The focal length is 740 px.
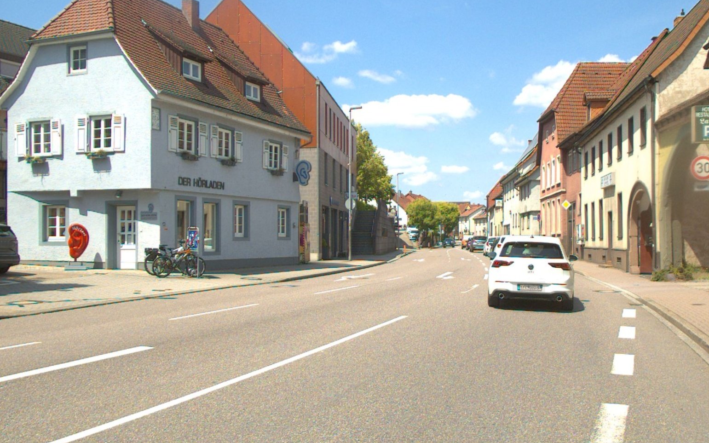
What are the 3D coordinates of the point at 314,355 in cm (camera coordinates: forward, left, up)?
(924, 50, -159)

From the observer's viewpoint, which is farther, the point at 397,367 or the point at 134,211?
the point at 134,211

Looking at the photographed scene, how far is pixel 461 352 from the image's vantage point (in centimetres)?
958

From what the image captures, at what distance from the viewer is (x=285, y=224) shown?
3368 cm

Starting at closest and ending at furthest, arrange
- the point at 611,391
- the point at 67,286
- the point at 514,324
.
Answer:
the point at 611,391, the point at 514,324, the point at 67,286

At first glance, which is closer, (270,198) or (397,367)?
(397,367)

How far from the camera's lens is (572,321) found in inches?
519

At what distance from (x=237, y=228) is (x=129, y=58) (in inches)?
312

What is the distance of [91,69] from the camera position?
85.6ft

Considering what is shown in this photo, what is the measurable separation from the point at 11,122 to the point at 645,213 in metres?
27.4

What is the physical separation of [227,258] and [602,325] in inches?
745

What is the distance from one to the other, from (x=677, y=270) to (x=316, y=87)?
23.9m

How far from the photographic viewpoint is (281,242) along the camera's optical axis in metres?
32.9

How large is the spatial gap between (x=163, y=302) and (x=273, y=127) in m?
14.4

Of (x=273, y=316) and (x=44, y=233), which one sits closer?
(x=273, y=316)

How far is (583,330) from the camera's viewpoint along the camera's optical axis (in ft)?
39.0

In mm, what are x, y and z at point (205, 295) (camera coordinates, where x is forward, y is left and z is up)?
(19791, 3934, -1868)

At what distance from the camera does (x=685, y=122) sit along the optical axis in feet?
70.0

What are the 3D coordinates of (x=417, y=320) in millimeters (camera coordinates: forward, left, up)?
(12868, -1090, -1647)

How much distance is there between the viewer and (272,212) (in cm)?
3219

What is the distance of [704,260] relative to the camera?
23.4 m

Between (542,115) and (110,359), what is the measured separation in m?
48.7

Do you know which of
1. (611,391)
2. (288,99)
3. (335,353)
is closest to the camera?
(611,391)
